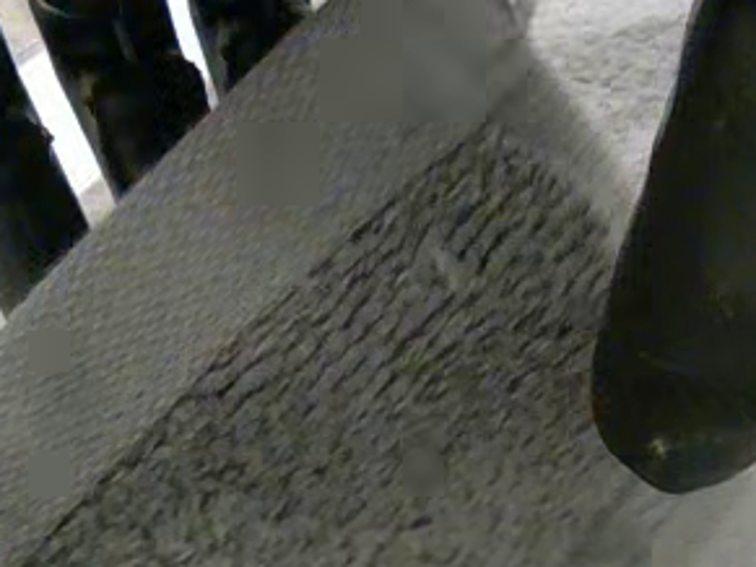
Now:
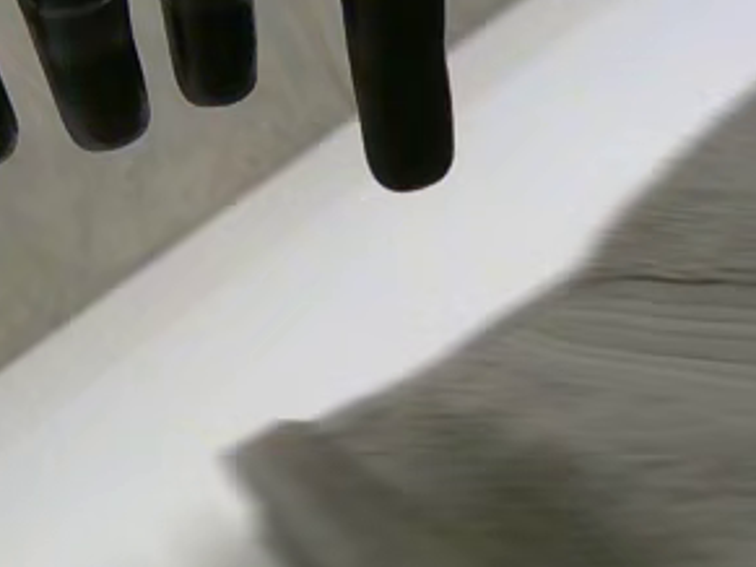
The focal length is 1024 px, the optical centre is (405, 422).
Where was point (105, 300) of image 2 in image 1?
out of view
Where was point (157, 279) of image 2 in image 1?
out of view
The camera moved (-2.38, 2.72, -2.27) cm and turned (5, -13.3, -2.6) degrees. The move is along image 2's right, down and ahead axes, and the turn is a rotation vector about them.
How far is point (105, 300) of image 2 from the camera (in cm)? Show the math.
Same point in image 1: out of view, so can't triangulate
Estimated depth ≈ 59.5 cm
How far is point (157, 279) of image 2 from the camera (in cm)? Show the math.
Same point in image 1: out of view, so can't triangulate
Estimated depth ≈ 57.7 cm
